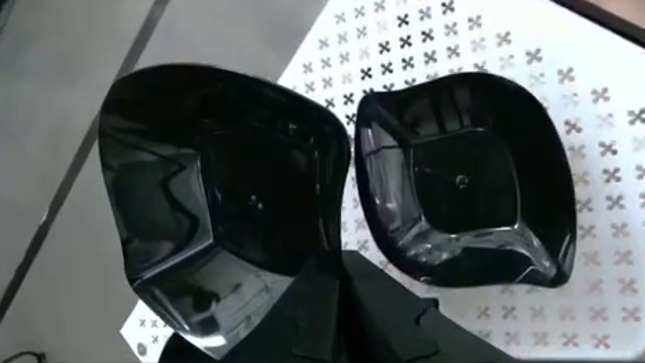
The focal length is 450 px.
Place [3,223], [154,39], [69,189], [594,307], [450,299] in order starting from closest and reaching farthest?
[594,307], [450,299], [154,39], [69,189], [3,223]

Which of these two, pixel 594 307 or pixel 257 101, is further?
pixel 594 307

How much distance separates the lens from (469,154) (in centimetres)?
18.8

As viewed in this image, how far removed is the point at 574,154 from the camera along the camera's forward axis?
19.5cm

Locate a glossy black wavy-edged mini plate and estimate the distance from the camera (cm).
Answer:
(223,204), 13.6 cm

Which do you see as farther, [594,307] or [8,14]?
[8,14]

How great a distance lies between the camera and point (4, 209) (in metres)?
2.074

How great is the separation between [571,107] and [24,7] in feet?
8.397

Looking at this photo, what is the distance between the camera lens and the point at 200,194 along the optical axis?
0.137 m

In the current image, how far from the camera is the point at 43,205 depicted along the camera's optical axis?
6.359 feet

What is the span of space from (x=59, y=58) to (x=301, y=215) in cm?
221.6

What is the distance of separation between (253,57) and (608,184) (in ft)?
4.527

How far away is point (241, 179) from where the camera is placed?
133mm

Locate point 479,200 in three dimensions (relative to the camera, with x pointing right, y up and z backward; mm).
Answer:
(64, -8, -186)

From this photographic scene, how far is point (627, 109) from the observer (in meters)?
0.187

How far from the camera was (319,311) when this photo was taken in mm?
72

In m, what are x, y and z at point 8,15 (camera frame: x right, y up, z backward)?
(-1.553, 0.820, -2.123)

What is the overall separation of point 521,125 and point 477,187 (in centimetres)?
2.9
